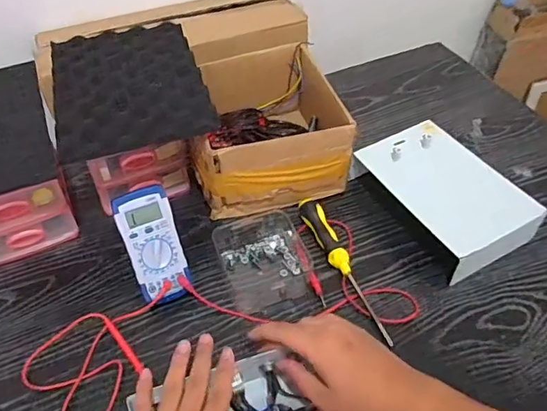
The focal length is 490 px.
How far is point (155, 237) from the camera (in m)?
0.59
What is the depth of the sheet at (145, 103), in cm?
66.2
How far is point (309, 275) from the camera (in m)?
0.58
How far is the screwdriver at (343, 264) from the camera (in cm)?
61.8
